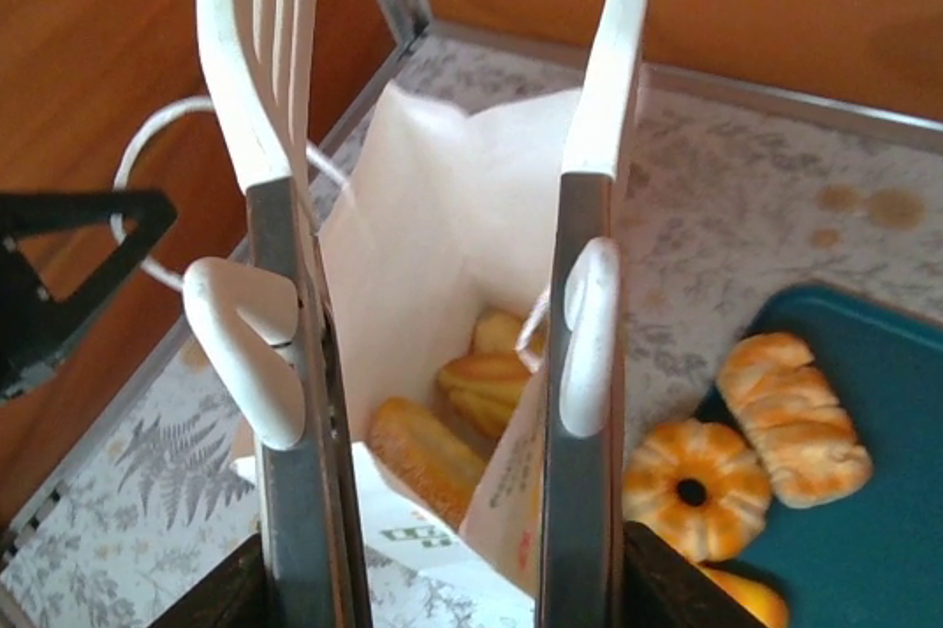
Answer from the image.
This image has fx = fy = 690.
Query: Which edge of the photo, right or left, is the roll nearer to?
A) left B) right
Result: B
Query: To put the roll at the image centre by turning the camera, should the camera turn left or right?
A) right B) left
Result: A
